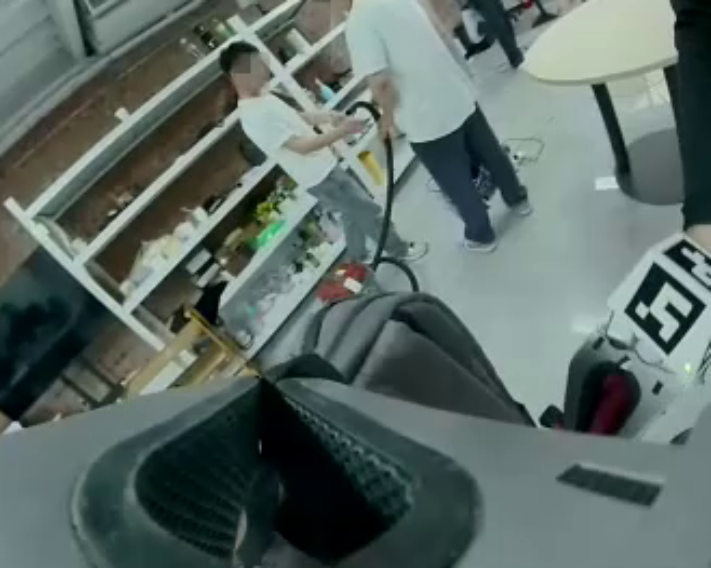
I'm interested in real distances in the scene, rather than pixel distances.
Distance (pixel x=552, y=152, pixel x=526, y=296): 121 cm
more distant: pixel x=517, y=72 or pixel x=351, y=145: pixel x=517, y=72
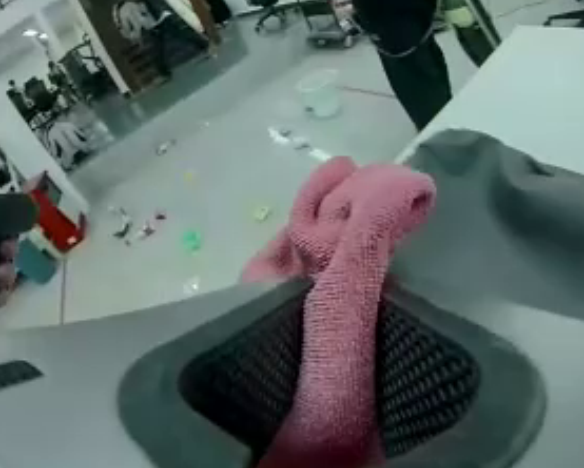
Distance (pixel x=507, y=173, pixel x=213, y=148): 243 cm
